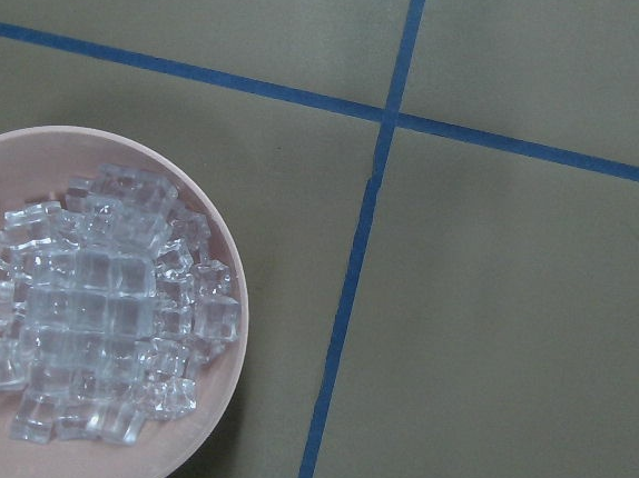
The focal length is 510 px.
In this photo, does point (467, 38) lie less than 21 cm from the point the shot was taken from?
no
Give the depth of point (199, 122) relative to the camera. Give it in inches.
It's roughly 14.4 in from the lens.
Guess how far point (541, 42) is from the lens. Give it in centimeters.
The camera is 36.5 cm from point (541, 42).
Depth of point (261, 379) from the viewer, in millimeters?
The camera is 366 mm from point (261, 379).
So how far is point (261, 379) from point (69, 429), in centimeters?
Roughly 12.4 cm.
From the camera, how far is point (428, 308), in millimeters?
About 366 mm.
